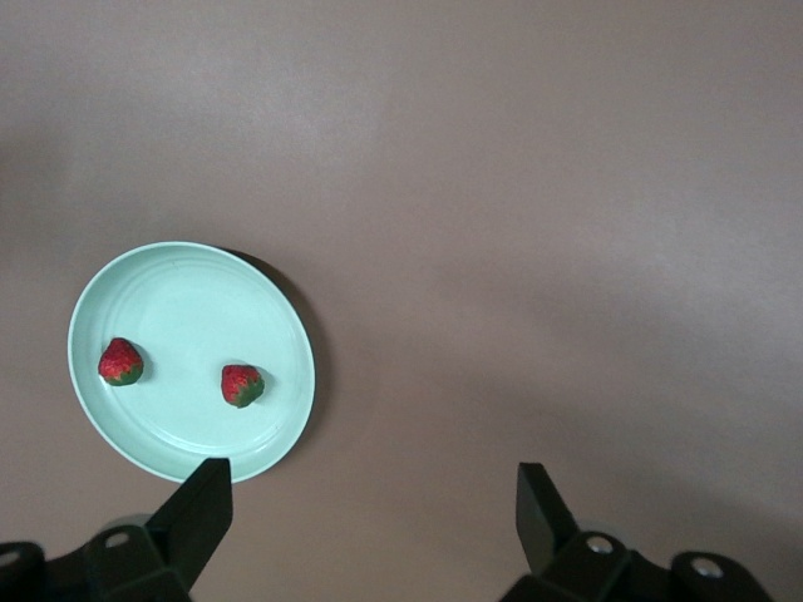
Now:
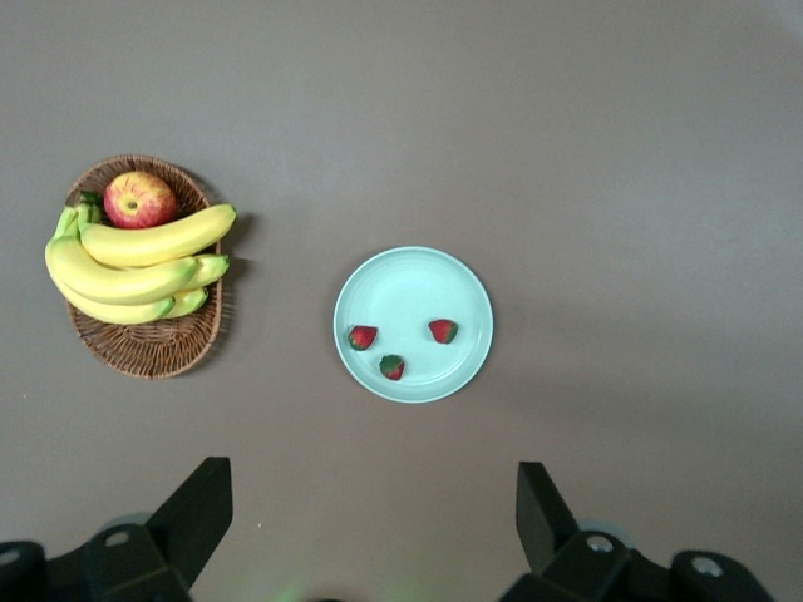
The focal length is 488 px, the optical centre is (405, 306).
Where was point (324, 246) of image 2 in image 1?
[81, 210]
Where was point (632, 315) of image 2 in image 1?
[546, 418]
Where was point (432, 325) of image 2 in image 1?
[226, 374]
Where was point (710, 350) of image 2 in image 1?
[654, 494]
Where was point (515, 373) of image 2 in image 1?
[350, 463]
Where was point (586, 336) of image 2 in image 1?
[468, 434]
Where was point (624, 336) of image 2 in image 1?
[526, 447]
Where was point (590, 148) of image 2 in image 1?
[532, 136]
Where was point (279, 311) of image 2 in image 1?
[5, 297]
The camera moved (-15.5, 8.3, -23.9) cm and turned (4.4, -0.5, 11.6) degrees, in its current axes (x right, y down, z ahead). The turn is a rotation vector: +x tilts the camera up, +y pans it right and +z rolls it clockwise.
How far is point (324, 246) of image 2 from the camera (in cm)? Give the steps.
In image 1: (81, 210)
Lens distortion: small
Without the rotation = (81, 210) rotated by (-4.4, 0.5, -11.6) degrees = (81, 314)
Disparity in x = 81 − 324 = -243 px
Pixels from centre = 81 − 405 = -324 px
Depth = (focal length × move right − pixels from centre × move ahead) ÷ disparity = (488 × (-15.5) − (-324) × (-23.9)) ÷ (-243) = (-7564 − 7743.6) ÷ (-243) = -15307.6 ÷ (-243) = 63.0 cm
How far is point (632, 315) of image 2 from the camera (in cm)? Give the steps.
In image 1: (546, 418)
Lens distortion: small
Without the rotation = (546, 418) rotated by (-4.4, 0.5, -11.6) degrees = (577, 426)
Disparity in y = 426 − 315 = 111 px
Pixels from centre = 426 − 306 = 120 px
Depth = (focal length × move down − pixels from centre × move ahead) ÷ disparity = (488 × 8.3 − 120 × (-23.9)) ÷ 111 = (4050.4 − (-2868)) ÷ 111 = 6918.4 ÷ 111 = 62.3 cm
